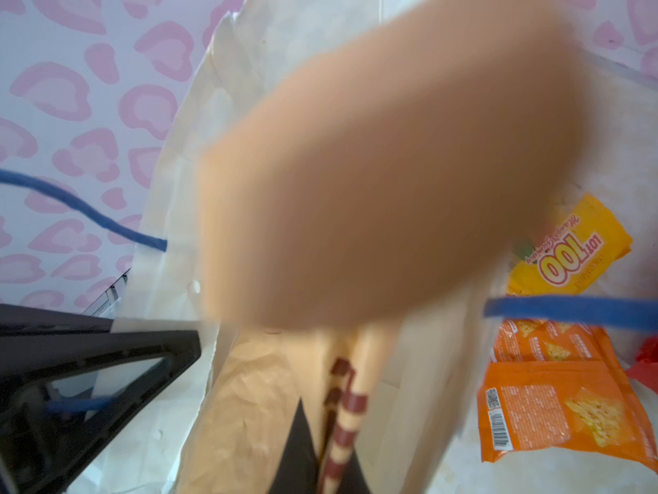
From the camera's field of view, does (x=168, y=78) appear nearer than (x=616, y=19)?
Yes

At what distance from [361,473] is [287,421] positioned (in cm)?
9.6

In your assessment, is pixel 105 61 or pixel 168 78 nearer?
pixel 105 61

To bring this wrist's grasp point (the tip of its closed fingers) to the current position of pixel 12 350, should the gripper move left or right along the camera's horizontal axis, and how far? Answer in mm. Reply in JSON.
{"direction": "left", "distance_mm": 106}

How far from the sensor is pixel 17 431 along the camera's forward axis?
90 mm

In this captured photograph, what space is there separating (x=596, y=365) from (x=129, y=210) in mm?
611

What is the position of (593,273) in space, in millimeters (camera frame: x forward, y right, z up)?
(287, 263, -25)

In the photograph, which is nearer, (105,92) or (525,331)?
(525,331)

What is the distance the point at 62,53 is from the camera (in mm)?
275

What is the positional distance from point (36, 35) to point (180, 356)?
1.139 ft

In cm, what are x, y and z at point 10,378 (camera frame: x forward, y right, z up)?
(8.4, -10.4, -4.0)

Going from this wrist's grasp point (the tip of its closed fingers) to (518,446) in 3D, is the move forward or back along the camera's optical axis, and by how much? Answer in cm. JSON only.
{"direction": "forward", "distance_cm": 15.3}

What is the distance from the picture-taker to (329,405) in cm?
8.0

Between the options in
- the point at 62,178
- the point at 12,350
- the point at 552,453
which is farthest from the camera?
the point at 62,178

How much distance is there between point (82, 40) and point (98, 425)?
360 mm

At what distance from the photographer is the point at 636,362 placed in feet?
0.888

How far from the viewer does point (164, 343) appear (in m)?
0.125

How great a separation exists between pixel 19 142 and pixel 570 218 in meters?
0.608

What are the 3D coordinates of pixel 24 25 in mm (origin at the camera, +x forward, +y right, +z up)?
(248, -288, 196)

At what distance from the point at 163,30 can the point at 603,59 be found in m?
0.592

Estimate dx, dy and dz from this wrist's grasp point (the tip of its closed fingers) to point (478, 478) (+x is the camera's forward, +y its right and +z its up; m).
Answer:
(0.195, 0.158, -0.172)

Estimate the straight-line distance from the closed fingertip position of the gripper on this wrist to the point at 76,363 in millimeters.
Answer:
91

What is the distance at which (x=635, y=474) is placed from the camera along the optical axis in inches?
10.41

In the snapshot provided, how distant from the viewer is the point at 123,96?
13.03 inches

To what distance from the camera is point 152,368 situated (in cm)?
12.6

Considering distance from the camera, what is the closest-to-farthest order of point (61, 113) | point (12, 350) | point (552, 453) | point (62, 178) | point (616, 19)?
point (12, 350), point (552, 453), point (61, 113), point (62, 178), point (616, 19)

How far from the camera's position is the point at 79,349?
0.102 metres
